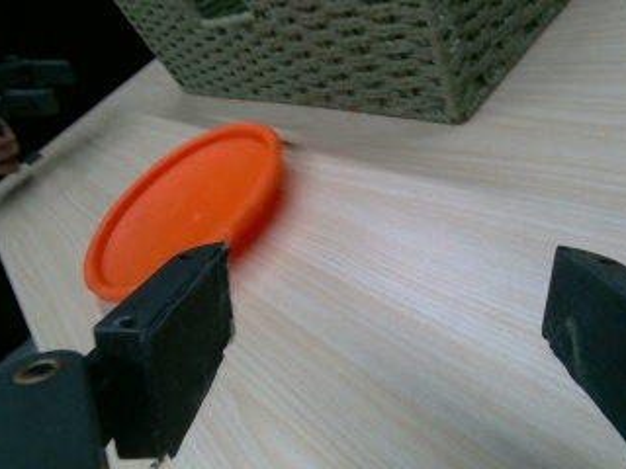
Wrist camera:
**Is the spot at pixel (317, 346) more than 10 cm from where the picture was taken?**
yes

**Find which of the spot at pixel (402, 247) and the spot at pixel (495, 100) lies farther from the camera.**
the spot at pixel (495, 100)

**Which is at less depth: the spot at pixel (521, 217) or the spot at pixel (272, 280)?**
the spot at pixel (521, 217)

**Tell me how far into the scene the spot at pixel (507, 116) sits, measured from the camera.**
roughly 21.5 cm

